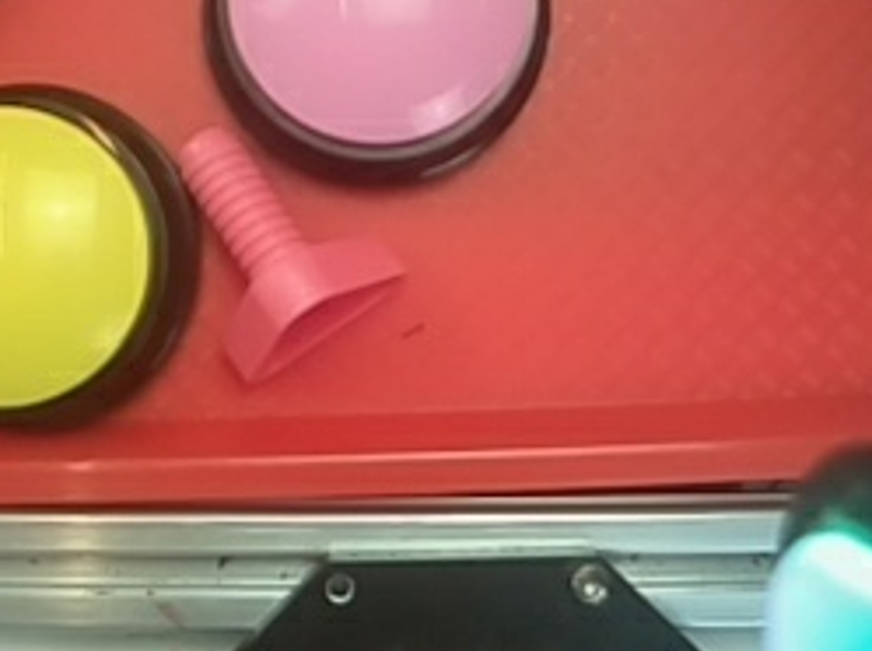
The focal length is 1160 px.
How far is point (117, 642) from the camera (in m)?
0.289
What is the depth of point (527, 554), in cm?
28.5
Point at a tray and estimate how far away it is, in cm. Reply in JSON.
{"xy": [835, 243], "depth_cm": 30.0}
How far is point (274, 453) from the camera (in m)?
0.286
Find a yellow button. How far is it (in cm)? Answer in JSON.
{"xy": [1, 257], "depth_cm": 26.4}
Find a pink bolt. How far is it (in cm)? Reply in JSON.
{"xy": [278, 267], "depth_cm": 26.0}
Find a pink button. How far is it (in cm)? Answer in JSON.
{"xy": [383, 8], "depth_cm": 27.6}
